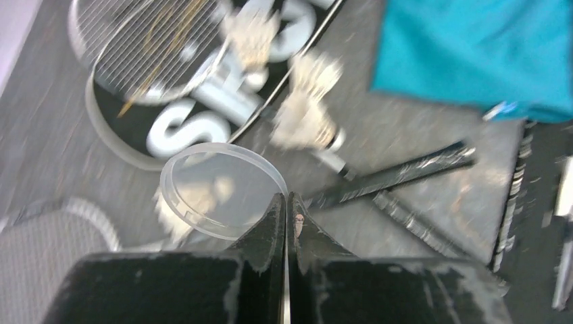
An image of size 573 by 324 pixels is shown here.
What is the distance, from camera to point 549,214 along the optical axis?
32.0 cm

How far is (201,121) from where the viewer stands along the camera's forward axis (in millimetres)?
367

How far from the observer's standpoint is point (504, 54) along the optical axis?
0.327m

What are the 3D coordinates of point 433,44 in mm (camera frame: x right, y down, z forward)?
(169, -141, 343)

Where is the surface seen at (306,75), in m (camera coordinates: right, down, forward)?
(0.017, -0.099, 0.329)

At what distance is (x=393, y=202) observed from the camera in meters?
0.334

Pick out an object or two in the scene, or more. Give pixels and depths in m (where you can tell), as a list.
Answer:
- shuttlecocks (304,118): 0.326 m
- clear round lid (223,191)
- tabletop (419,155)

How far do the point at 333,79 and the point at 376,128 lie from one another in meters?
0.080

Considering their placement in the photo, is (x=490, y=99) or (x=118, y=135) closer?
(x=490, y=99)

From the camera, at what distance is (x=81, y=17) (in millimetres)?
407

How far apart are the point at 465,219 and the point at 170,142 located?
36.2 centimetres

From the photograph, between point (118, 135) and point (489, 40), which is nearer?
point (489, 40)

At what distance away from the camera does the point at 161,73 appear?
0.387 metres

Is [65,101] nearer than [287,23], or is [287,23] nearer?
[287,23]

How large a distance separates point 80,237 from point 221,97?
26.6 cm

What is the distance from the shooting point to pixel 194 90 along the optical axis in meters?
0.377

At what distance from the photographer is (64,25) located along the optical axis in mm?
437

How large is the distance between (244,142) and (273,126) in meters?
0.042
